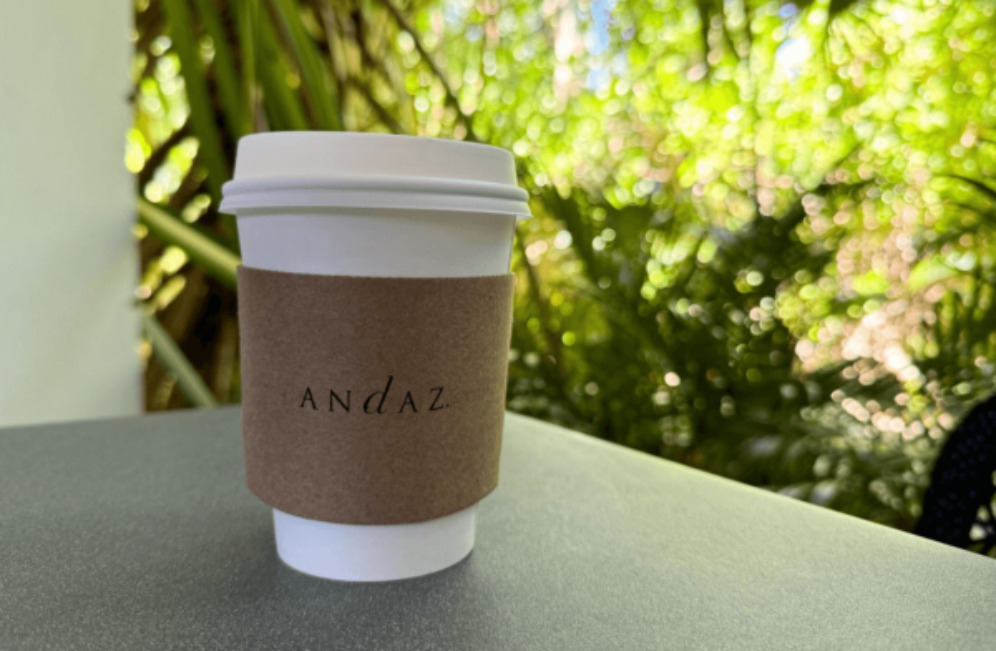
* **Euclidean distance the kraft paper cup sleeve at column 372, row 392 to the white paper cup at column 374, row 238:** 46 mm
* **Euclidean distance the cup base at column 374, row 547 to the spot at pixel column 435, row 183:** 115 mm
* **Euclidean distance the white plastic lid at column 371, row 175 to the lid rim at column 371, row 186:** 4 mm
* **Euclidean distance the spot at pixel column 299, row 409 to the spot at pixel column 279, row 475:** 24 mm
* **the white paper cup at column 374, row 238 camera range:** 286 mm
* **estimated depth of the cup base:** 308 mm
